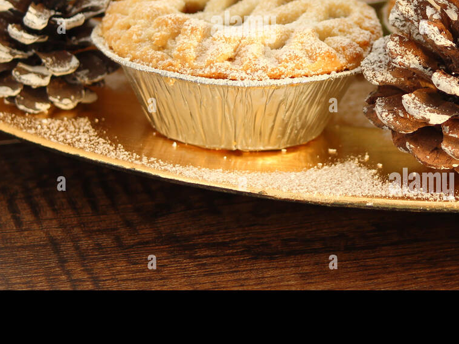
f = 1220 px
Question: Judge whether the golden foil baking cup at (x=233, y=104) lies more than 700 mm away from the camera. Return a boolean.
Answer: false

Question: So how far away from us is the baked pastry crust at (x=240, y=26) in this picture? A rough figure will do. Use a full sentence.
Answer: From the viewpoint of this photo, the baked pastry crust at (x=240, y=26) is 305 mm away.

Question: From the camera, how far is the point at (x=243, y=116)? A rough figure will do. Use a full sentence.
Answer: The point at (x=243, y=116) has a depth from the camera of 297 mm.

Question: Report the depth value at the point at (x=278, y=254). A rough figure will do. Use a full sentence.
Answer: In this image, the depth of the point at (x=278, y=254) is roughly 298 mm.

